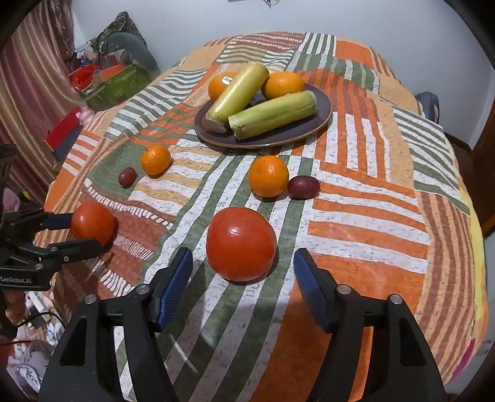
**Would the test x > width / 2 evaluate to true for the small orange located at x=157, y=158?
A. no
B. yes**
A.

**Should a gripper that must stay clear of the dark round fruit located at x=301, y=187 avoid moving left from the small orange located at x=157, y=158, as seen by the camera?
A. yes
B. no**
B.

